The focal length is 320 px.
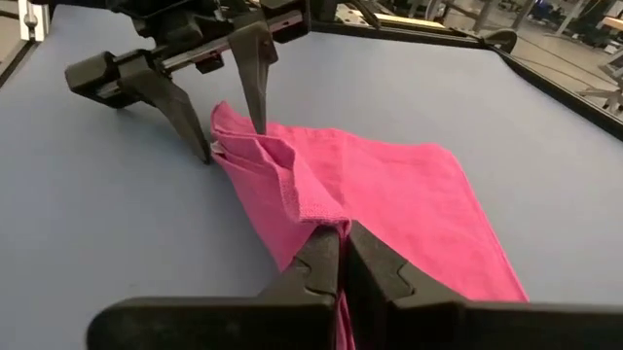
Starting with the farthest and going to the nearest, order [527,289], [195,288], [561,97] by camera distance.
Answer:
[561,97], [527,289], [195,288]

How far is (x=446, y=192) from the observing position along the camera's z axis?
0.272 meters

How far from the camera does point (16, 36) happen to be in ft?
1.066

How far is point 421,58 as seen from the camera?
521 mm

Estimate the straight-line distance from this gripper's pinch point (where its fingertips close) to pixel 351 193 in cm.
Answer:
13.8

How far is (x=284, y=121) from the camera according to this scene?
0.310m

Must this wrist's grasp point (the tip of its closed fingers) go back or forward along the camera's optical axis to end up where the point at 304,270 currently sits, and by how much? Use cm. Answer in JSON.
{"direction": "back", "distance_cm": 4.0}

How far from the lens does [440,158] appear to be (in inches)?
12.07

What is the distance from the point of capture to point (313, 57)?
438 millimetres

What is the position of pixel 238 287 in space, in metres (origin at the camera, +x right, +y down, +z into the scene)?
(-0.042, 0.062, 0.178)

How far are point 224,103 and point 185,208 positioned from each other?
0.383 ft

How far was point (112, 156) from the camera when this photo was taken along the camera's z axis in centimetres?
23.0

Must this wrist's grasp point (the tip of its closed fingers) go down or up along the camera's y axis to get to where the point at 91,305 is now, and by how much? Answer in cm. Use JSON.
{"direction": "down", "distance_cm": 4.5}

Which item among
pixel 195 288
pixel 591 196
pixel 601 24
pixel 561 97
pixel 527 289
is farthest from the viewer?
pixel 601 24

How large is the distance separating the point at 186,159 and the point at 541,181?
1.124 ft

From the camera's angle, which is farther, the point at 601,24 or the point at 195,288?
the point at 601,24

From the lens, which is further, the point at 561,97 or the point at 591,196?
the point at 561,97

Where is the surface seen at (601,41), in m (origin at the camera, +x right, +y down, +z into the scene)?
(2.935, -1.382, 3.216)

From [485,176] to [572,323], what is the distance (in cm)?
30.7

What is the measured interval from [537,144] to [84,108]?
0.480 m

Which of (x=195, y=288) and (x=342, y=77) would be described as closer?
(x=195, y=288)

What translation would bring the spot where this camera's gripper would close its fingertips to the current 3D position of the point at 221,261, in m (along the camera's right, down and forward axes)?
(-0.065, 0.032, 0.079)

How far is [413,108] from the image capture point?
1.260 ft

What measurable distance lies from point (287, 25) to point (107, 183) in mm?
175

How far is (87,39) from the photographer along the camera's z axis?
349 mm

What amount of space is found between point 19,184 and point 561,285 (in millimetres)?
371

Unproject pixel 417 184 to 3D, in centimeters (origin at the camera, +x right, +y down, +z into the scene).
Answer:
(8.9, 0.7, 27.4)
